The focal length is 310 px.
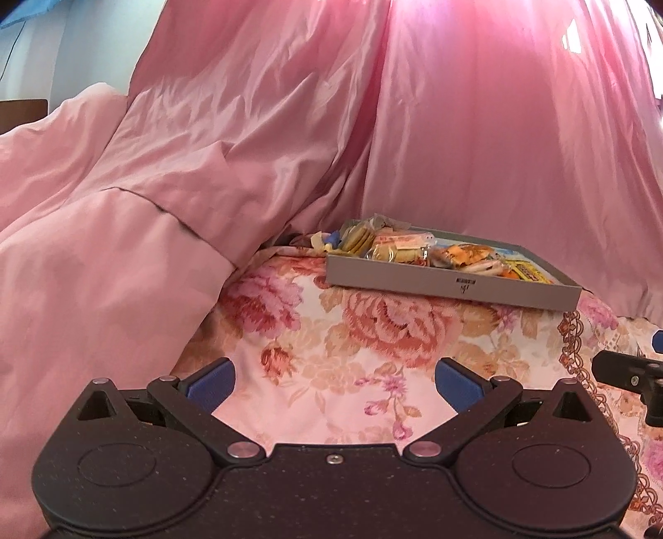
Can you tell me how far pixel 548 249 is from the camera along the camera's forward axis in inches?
22.67

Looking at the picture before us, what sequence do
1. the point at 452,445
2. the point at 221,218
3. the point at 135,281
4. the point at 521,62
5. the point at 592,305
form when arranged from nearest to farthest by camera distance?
1. the point at 452,445
2. the point at 135,281
3. the point at 221,218
4. the point at 592,305
5. the point at 521,62

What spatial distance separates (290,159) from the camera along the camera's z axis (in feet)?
1.614

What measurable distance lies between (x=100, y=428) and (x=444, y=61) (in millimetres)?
654

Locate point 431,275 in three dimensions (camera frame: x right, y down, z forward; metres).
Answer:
(0.110, -0.012, 0.341)

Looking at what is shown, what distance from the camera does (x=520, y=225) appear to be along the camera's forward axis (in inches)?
22.90

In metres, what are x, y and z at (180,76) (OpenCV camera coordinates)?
(-0.363, -0.491, 0.534)

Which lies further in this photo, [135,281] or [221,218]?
[221,218]

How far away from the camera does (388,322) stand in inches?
14.32

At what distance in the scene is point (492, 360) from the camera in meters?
0.340

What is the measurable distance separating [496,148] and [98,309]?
0.693 m

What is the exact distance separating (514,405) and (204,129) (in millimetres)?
653

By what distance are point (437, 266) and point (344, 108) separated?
1.253 feet

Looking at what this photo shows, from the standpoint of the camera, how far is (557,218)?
1.839ft

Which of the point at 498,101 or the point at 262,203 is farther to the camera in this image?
the point at 498,101

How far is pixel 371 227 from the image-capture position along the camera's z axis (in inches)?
15.21

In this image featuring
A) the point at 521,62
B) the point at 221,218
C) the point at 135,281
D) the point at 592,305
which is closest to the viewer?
the point at 135,281

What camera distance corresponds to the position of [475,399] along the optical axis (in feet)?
0.318

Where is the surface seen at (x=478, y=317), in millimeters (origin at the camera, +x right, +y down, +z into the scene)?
(179, 39, 356)

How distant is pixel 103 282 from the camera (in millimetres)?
196

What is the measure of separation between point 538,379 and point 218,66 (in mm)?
831

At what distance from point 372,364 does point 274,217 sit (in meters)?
0.220

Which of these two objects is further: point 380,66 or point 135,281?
point 380,66
